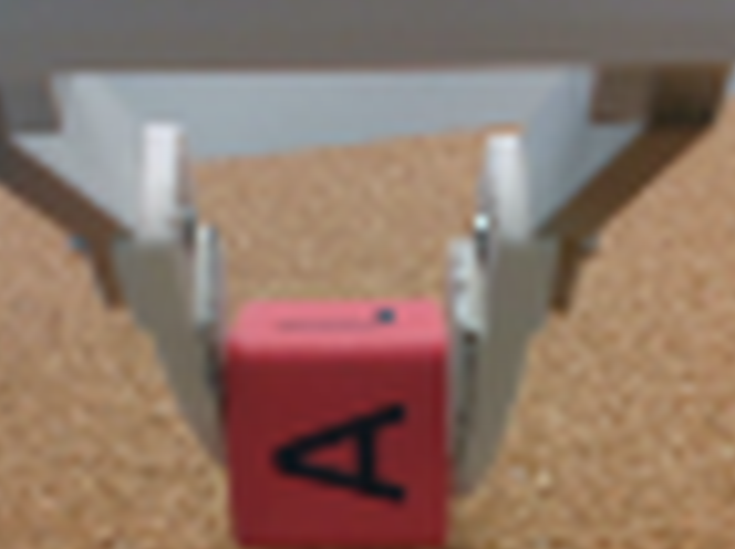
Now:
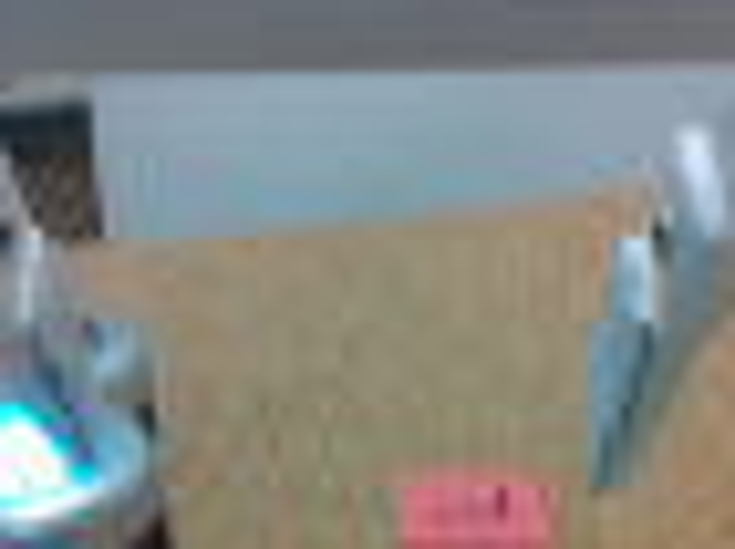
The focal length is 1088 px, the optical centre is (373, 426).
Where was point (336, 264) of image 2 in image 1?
[232, 192]
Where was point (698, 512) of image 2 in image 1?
[670, 413]
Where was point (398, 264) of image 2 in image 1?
[305, 189]
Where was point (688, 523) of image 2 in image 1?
[657, 425]
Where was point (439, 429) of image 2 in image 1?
hidden
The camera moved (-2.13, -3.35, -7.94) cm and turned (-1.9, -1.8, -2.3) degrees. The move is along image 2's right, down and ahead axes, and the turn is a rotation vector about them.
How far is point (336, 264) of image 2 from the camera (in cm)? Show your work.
Match in image 1: (232, 192)
Lens distortion: small
Without the rotation = (232, 192) rotated by (1.9, 1.8, 2.3) degrees = (276, 150)
Parallax in y = 150 - 264 = -114 px
Pixels from centre = 150 - 426 = -276 px
Depth = (focal length * move down - pixels from centre * move ahead) / parallax = (1088 * (-3.35) - (-276) * (-7.94)) / (-114) = (-3644.8 - 2191.44) / (-114) = -5836.24 / (-114) = 51.2 cm
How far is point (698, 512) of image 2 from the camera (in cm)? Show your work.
Match in image 1: (670, 413)
Lens distortion: small
Without the rotation = (670, 413) rotated by (1.9, 1.8, 2.3) degrees = (708, 389)
Parallax in y = 389 - 512 = -123 px
Pixels from centre = 389 - 426 = -37 px
Depth = (focal length * move down - pixels from centre * move ahead) / parallax = (1088 * (-3.35) - (-37) * (-7.94)) / (-123) = (-3644.8 - 293.78) / (-123) = -3938.58 / (-123) = 32.0 cm
